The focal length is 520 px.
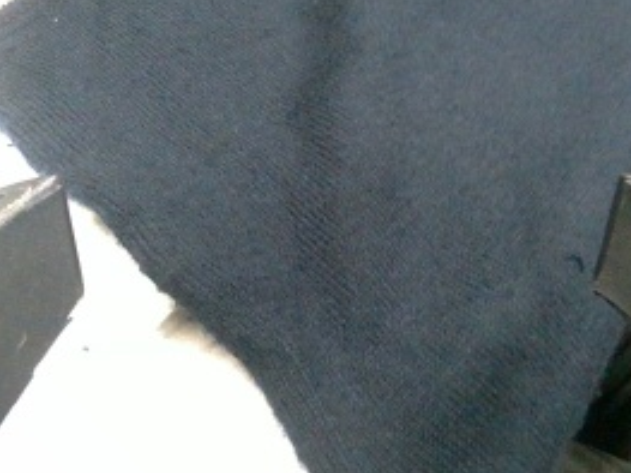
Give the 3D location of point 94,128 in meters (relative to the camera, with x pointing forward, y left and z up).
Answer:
(0.137, 0.059, 0.029)

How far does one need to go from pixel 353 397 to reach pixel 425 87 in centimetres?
10.0

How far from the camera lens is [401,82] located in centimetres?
16.7

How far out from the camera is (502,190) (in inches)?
6.41

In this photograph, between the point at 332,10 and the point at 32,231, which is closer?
the point at 32,231

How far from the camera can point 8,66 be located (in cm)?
14.0

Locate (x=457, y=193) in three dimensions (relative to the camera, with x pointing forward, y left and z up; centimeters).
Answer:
(15.9, -4.3, 1.3)

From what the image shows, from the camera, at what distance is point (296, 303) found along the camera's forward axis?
0.141m

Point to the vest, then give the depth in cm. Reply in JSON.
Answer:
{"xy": [380, 178], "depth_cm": 15.3}

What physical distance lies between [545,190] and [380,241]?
60mm

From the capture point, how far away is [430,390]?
13.7 centimetres

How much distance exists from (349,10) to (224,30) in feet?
0.143

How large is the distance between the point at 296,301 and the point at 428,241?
43 mm

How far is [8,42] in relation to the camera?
0.469 ft

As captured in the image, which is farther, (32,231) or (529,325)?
(529,325)

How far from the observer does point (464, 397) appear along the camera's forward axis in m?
0.138

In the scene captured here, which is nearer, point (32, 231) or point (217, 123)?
point (32, 231)

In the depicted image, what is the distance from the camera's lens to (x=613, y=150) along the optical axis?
0.176m
